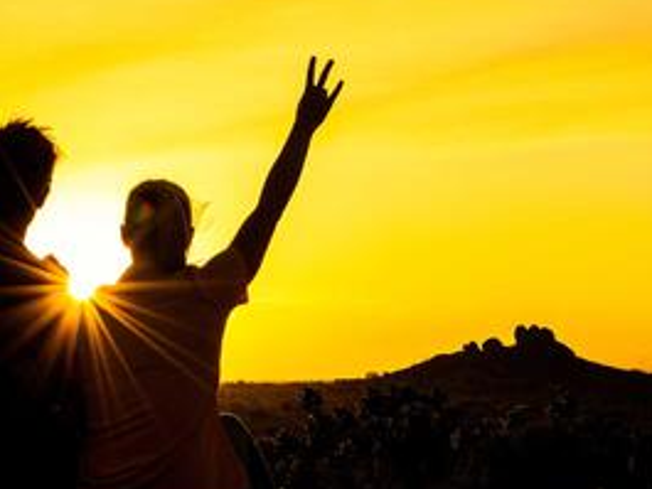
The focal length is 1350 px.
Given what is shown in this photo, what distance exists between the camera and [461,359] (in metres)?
36.3

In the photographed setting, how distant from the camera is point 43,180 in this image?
551 centimetres

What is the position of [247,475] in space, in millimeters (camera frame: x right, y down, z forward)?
(-359, 1047, 6177)

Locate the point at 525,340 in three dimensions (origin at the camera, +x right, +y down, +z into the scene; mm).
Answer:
(5174, 2491, 35985)

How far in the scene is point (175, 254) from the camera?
18.3 feet

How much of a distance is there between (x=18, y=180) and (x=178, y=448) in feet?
4.26

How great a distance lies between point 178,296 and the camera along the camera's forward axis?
544cm

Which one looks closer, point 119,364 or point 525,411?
point 119,364

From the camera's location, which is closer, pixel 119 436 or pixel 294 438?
pixel 119 436

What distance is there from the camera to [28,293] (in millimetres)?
5547

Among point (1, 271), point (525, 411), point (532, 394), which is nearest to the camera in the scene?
point (1, 271)

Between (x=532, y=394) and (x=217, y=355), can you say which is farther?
(x=532, y=394)

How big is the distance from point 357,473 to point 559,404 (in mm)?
2504

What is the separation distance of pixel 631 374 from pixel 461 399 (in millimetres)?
6456

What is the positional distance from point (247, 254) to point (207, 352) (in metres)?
0.43

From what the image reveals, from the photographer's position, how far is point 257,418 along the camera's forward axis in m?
30.2

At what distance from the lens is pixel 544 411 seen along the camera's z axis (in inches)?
654

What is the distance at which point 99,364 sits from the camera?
5.72 metres

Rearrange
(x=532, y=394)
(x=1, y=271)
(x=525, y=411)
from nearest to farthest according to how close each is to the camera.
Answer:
(x=1, y=271)
(x=525, y=411)
(x=532, y=394)

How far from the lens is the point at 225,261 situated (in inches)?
214

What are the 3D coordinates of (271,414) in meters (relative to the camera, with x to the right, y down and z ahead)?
(-1.27, 3.96, 31.80)

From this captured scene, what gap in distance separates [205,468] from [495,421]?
36.8 feet

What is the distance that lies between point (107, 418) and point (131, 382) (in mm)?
245
